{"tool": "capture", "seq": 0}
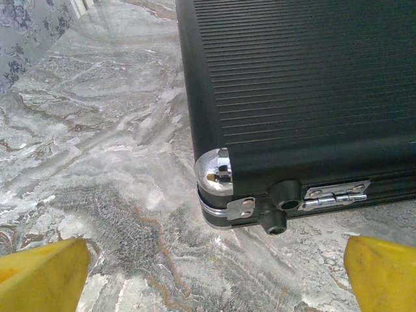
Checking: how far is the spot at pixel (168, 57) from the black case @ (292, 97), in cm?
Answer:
18.6 centimeters
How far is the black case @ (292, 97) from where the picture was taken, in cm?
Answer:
12.9 centimeters
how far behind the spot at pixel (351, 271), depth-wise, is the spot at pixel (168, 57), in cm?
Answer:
18.4 centimeters
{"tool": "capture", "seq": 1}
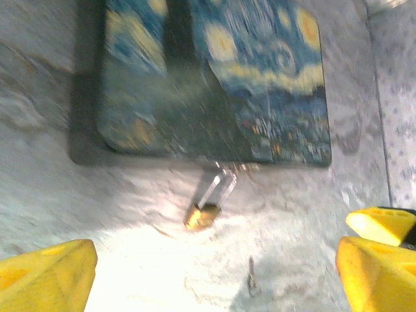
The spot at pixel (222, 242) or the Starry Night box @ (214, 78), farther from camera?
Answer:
the spot at pixel (222, 242)
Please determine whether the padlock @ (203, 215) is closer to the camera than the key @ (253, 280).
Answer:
yes
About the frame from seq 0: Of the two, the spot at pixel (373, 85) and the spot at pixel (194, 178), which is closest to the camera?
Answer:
the spot at pixel (373, 85)
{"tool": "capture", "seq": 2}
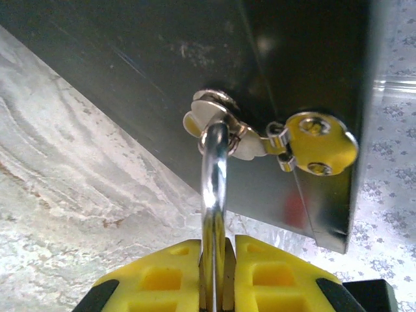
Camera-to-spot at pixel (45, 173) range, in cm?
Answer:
9.4 centimeters
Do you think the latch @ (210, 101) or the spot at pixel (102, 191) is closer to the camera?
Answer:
the latch @ (210, 101)
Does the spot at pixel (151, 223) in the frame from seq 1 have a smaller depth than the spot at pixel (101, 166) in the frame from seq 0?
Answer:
no
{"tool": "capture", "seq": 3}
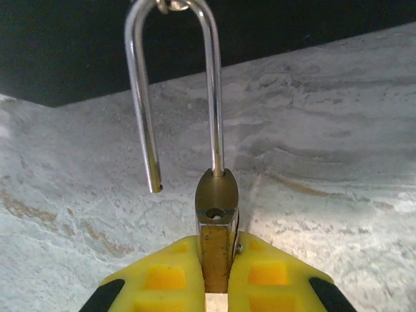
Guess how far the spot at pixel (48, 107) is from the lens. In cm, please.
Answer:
15.2 centimeters
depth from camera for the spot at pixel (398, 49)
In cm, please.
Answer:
8.7 centimeters
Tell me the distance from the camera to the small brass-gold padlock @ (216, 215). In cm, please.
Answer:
7.3 centimeters
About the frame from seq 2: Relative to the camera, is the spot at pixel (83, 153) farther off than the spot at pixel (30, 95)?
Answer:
yes
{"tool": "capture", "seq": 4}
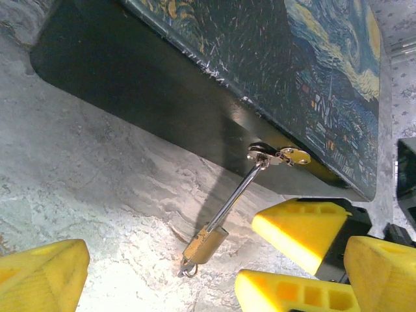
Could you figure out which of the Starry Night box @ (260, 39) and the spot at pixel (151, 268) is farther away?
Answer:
the spot at pixel (151, 268)
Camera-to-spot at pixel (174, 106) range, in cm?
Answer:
12.4 centimeters
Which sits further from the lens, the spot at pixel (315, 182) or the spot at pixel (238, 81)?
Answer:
the spot at pixel (315, 182)
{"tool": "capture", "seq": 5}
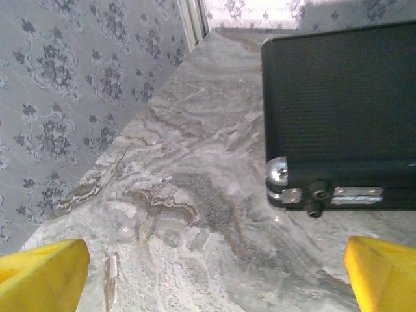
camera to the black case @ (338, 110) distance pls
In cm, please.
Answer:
20.9 centimeters
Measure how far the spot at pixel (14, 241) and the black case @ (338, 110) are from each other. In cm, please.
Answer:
37.2 centimeters
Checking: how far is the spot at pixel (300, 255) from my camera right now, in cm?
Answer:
20.5 centimeters
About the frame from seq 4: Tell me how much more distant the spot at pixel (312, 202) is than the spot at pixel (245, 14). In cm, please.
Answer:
8.8 centimeters
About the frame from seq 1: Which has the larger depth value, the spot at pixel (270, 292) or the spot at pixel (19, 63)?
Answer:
the spot at pixel (270, 292)
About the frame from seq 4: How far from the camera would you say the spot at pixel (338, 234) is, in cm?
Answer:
17.3 centimeters
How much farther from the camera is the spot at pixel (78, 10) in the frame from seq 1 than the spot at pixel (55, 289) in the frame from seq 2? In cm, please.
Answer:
10.4 centimeters
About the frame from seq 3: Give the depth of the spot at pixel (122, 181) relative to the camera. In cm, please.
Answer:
12.7 centimeters
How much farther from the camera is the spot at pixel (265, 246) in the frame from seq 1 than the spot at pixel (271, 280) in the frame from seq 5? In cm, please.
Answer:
12.1 centimeters
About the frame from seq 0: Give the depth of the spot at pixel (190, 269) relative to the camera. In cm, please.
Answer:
14.3 centimeters
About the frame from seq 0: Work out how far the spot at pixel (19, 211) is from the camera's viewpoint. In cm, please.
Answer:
17.0 centimeters
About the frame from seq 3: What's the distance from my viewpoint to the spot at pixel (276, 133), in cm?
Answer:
10.0 centimeters
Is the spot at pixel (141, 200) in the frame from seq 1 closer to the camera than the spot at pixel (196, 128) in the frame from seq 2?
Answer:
no
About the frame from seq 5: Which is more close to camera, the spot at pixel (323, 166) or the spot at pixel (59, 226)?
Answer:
the spot at pixel (323, 166)
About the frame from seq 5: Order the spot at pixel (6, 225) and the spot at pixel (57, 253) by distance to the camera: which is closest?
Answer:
the spot at pixel (57, 253)
